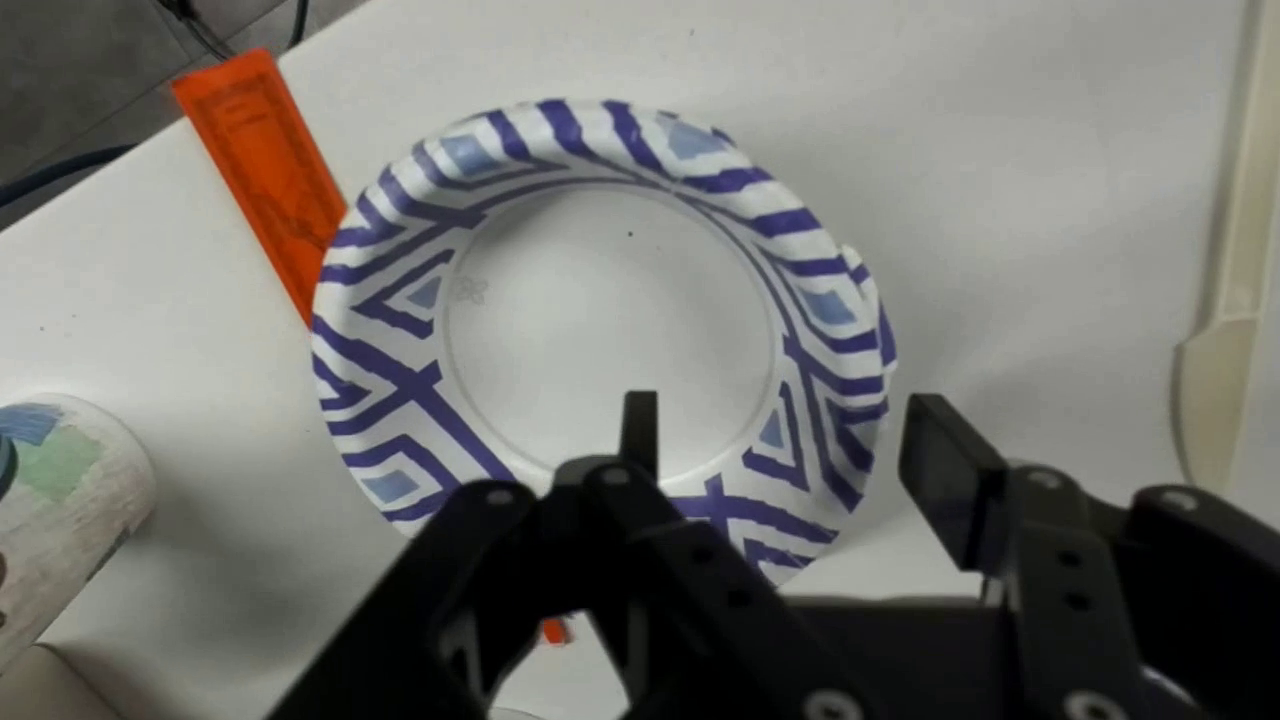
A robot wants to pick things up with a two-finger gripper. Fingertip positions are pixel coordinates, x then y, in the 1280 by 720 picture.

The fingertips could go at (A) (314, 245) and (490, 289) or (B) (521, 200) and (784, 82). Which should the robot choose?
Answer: A

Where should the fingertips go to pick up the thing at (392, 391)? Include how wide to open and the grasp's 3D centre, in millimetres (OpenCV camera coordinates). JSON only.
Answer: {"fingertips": [[585, 56], [587, 216]], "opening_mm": 39, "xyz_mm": [-15, -56, 186]}

